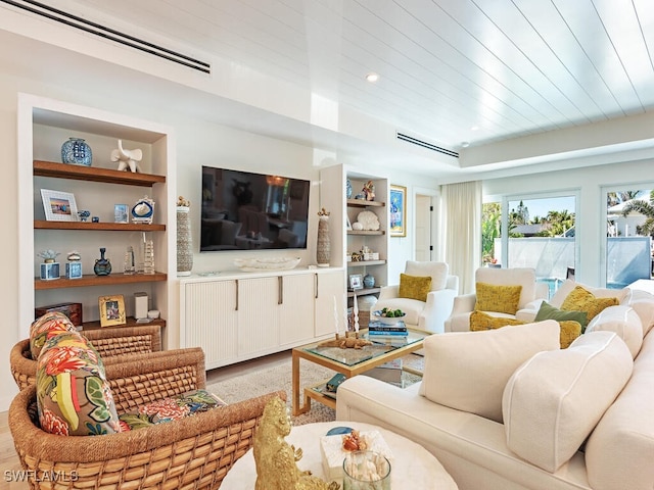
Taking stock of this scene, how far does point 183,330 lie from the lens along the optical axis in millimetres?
2912

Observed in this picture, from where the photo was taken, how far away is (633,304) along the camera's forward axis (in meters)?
1.89

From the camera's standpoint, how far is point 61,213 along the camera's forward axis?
2604mm

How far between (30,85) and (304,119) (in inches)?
81.5

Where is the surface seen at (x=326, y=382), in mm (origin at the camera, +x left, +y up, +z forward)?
(4, -969, 2529)

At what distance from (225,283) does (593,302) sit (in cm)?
273

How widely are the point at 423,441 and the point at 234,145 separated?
329 cm

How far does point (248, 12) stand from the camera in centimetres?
222

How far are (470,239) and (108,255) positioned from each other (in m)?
5.27

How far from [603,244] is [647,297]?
11.4ft

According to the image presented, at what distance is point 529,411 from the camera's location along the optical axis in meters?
0.90

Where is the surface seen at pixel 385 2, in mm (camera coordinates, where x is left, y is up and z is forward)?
(-347, 1432, 2117)

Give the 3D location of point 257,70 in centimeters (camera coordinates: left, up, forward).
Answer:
(59, 147, 302)

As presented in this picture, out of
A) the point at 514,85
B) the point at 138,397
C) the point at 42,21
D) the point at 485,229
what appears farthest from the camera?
the point at 485,229

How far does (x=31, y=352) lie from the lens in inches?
58.1

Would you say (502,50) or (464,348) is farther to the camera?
(502,50)

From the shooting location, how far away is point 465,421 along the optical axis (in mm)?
1128

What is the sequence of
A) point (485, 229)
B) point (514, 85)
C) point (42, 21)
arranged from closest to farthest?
point (42, 21) < point (514, 85) < point (485, 229)

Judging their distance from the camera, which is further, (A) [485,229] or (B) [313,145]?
(A) [485,229]

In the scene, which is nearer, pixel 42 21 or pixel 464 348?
pixel 464 348

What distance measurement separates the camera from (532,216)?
5.67 metres

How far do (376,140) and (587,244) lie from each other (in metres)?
3.39

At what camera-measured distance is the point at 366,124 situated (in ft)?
13.3
